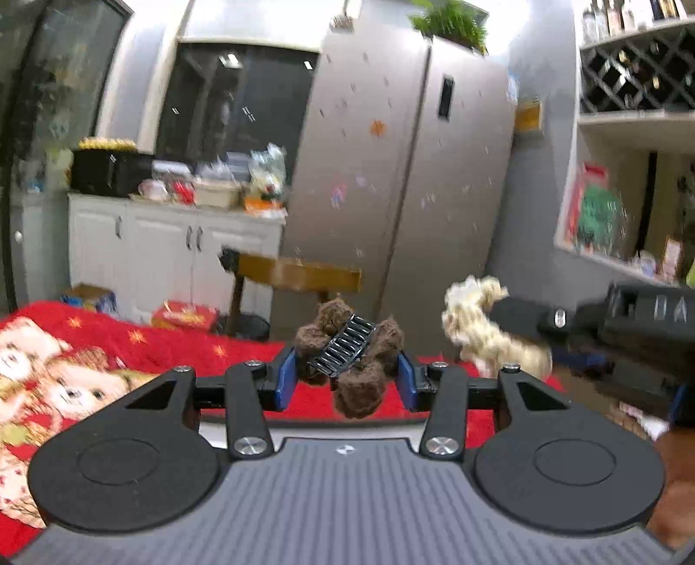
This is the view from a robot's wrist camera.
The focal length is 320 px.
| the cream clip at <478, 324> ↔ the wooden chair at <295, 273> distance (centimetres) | 85 |
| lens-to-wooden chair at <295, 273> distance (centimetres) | 98 |
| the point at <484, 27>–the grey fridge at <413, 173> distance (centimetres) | 150 |
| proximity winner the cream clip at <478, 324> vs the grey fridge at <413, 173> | cream clip |
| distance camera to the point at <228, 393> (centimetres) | 8 |
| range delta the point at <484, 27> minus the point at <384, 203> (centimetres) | 33 |
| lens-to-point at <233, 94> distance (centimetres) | 180 |
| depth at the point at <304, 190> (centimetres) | 122 |
